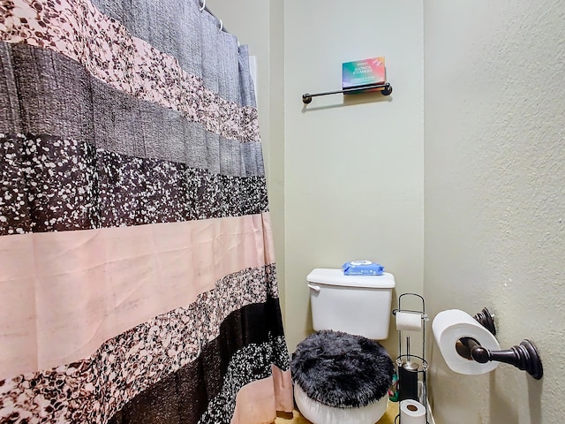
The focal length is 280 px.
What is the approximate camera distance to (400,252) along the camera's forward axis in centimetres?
158

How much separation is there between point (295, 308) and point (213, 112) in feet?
4.07

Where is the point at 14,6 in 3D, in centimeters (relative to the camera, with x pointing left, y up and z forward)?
(47, 36, 49)

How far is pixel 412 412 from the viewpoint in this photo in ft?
3.75

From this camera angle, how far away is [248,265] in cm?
131

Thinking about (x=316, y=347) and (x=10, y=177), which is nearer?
(x=10, y=177)

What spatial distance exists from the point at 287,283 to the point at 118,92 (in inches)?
54.4

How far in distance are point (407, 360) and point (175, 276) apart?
4.13ft

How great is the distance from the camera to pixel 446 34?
109 cm

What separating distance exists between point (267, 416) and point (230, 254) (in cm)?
80

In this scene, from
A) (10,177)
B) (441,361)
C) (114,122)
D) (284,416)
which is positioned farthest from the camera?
(284,416)

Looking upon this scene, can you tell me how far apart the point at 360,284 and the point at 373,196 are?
20.6 inches

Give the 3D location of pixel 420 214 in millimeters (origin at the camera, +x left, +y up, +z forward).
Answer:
(-763, -12, 1550)

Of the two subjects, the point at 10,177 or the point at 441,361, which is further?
the point at 441,361

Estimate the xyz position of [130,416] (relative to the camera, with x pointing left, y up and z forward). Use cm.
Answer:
(39, -52, 71)

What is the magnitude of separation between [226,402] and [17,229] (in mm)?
983

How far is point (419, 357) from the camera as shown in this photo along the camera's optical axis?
58.5 inches

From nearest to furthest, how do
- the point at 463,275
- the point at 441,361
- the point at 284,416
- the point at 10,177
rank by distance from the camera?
the point at 10,177 < the point at 463,275 < the point at 441,361 < the point at 284,416

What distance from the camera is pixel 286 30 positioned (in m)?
1.78

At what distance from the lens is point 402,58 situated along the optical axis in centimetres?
158

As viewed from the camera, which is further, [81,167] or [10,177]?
[81,167]

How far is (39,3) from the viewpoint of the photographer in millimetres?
511

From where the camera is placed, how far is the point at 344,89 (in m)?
1.62
